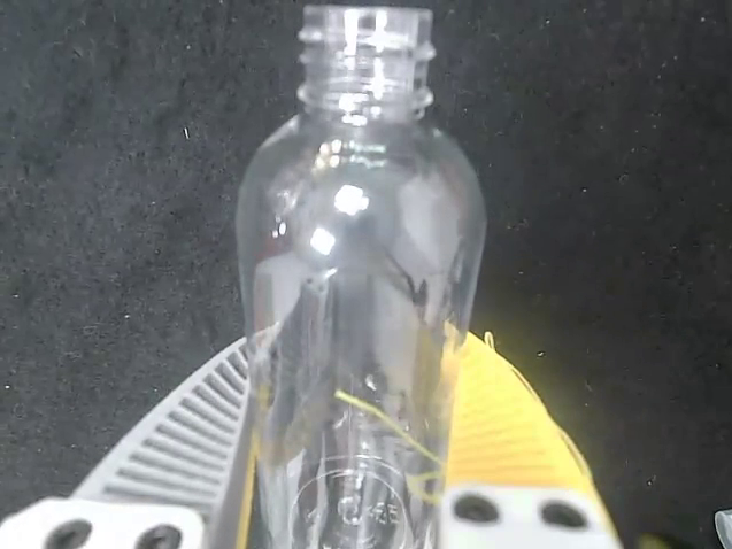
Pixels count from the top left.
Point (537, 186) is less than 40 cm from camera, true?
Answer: yes
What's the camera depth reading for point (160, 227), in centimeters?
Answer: 19.0 cm
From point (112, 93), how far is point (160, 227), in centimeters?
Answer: 4.9 cm
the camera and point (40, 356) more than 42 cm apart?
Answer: no
